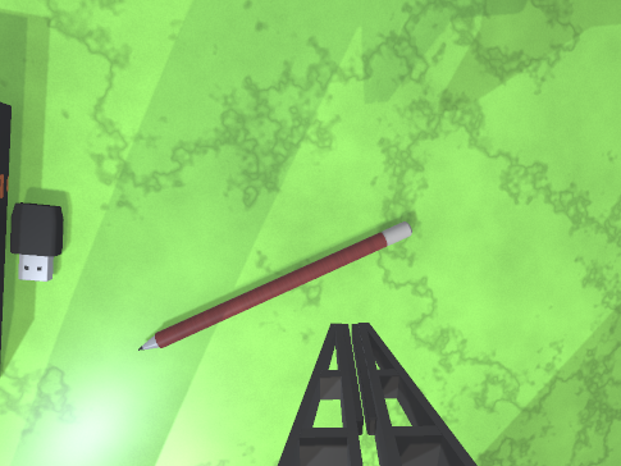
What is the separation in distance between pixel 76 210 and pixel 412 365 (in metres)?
0.190

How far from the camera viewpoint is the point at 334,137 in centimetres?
18.1

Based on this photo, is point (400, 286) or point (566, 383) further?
point (566, 383)

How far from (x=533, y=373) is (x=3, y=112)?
30.1cm

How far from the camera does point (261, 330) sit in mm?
187

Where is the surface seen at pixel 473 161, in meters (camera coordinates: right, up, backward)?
(0.087, 0.038, -0.192)

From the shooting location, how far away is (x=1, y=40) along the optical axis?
0.159m

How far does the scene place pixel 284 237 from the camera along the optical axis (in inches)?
7.22

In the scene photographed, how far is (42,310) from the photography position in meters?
0.173

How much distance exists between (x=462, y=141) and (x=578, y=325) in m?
0.132

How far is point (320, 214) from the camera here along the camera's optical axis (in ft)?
0.605

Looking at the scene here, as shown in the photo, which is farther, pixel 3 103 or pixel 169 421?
pixel 169 421

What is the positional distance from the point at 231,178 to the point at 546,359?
8.21 inches

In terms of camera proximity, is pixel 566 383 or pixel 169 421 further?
pixel 566 383

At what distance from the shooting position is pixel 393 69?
181 mm

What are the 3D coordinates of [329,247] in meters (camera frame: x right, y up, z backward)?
(0.010, -0.008, -0.187)

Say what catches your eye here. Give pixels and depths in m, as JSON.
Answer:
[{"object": "pen", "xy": [278, 287], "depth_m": 0.177}, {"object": "plug", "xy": [36, 238], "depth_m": 0.161}]

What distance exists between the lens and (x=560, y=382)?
213mm
